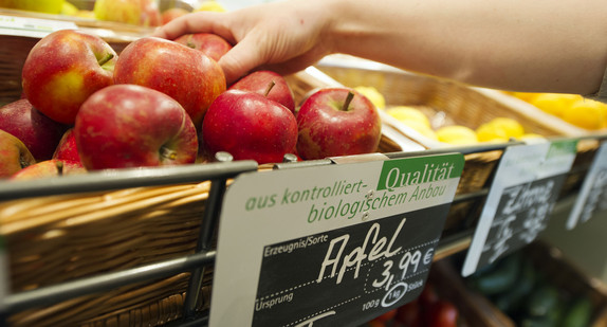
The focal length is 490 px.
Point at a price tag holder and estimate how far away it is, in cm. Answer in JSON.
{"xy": [519, 200], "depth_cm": 52.0}
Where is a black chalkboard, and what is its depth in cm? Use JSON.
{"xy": [356, 282], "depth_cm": 38.4}
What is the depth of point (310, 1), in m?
0.51
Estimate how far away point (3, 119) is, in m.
0.40
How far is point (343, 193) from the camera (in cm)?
33.0
